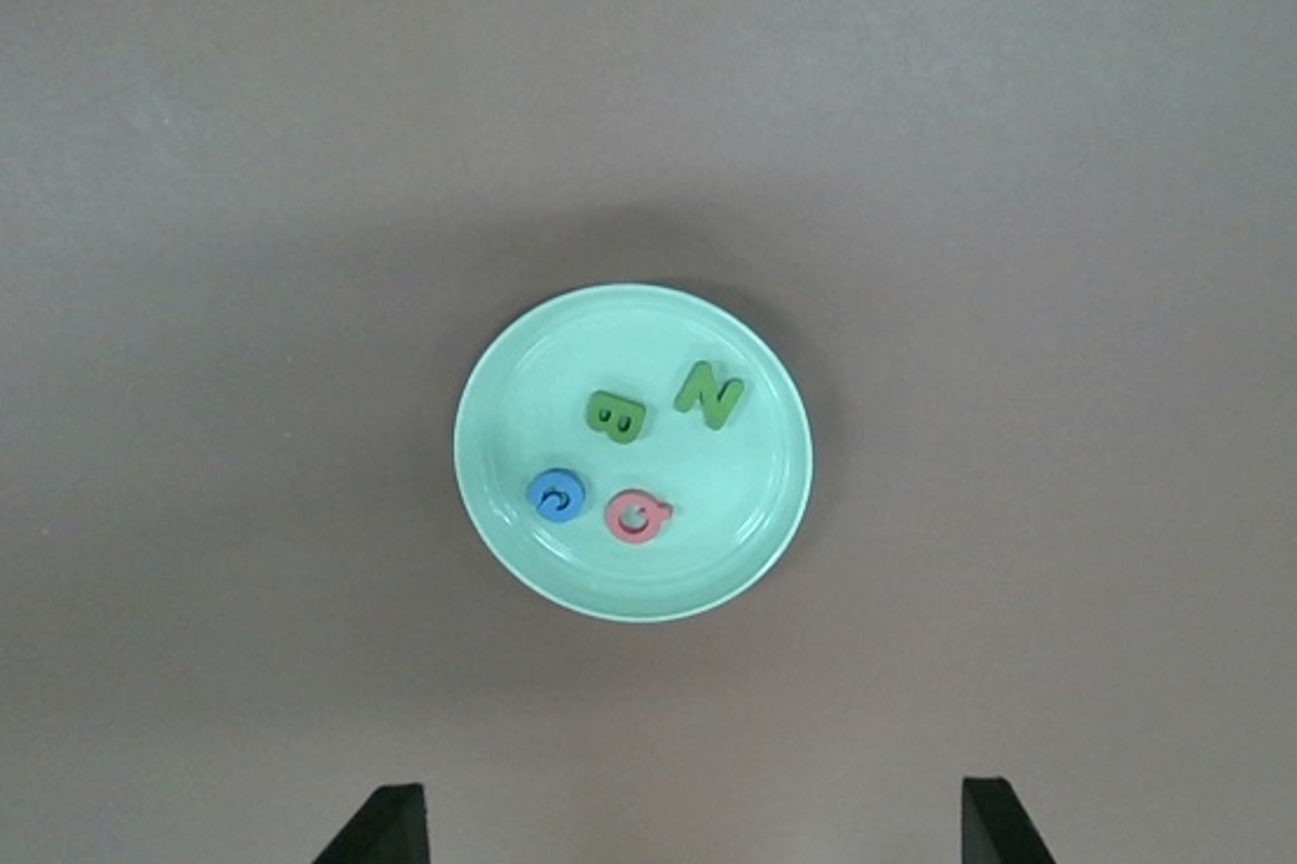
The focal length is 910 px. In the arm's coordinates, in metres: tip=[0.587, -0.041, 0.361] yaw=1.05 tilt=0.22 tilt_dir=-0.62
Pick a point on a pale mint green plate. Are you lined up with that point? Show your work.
Pale mint green plate: pixel (626, 340)
Where the gripper would land: (742, 364)
Error right in the image ≈ -0.063 m
Error up in the image ≈ 0.013 m
Image right, in the arm's axes = (cos(yaw), sin(yaw)) = (cos(1.05), sin(1.05)) = (0.498, 0.867)
Image up, in the arm's axes = (-sin(yaw), cos(yaw)) = (-0.867, 0.498)
Move = error right × image right + error up × image up = -0.063 × (0.498, 0.867) + 0.013 × (-0.867, 0.498) = (-0.043, -0.048) m
Goal = tip + move = (0.587, -0.041) + (-0.043, -0.048) = (0.544, -0.089) m
Distance to move = √((-0.043)² + (-0.048)²) = 0.064 m
Lined up (within 0.02 m)? 0.064 ≥ 0.02, so no
